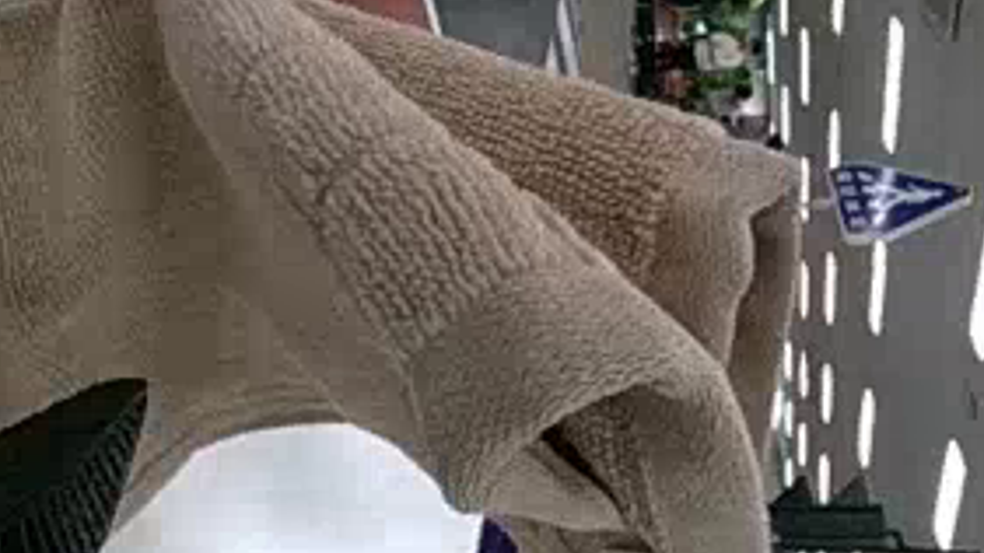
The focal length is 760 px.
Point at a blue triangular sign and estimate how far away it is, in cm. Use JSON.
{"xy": [891, 201], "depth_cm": 296.7}
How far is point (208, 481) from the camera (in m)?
0.323
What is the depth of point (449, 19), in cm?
349.6
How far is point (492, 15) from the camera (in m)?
4.191
